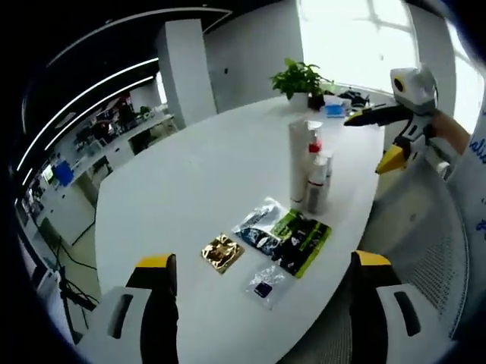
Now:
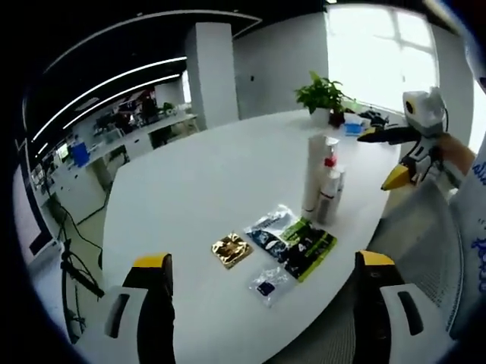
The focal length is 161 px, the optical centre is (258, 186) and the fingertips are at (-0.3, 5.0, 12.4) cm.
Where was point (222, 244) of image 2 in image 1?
[211, 247]
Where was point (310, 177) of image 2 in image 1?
[296, 165]
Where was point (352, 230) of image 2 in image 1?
[346, 217]
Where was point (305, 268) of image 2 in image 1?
[302, 263]
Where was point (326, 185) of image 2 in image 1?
[314, 173]
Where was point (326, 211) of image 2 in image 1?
[317, 199]
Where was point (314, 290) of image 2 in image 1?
[313, 285]
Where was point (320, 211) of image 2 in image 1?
[310, 200]
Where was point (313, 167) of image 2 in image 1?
[297, 155]
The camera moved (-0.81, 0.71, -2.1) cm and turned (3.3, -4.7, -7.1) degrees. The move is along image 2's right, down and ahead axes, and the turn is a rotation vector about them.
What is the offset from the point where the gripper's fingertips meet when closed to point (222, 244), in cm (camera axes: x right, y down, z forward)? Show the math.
In image 1: (211, 247)
Lens distortion: small
Corrected for the turn = (211, 247) rotated by (-3.3, 4.7, 7.1) degrees = (216, 251)
Parallax in y = 251 − 244 = 7 px, too small to triangulate
Depth ≈ 30.3 cm
Right of the camera ≈ -7.3 cm
Down from the camera ≈ 11.5 cm
From the fingertips = (right, down, depth) − fingertips = (-7.3, 11.5, 30.3) − (-0.3, 5.0, 12.4) = (-7.0, 6.5, 17.9) cm
Between the fingers? no
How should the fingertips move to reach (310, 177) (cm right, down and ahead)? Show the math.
In image 1: (296, 165)
Lens distortion: small
Corrected for the turn = (296, 165) rotated by (-3.3, 4.7, 7.1) degrees = (312, 180)
Parallax in y = 180 − 177 = 3 px, too small to triangulate
Depth ≈ 27.1 cm
Right of the camera ≈ 9.1 cm
Down from the camera ≈ -1.7 cm
From the fingertips = (right, down, depth) − fingertips = (9.1, -1.7, 27.1) − (-0.3, 5.0, 12.4) = (9.4, -6.7, 14.7) cm
Between the fingers? no
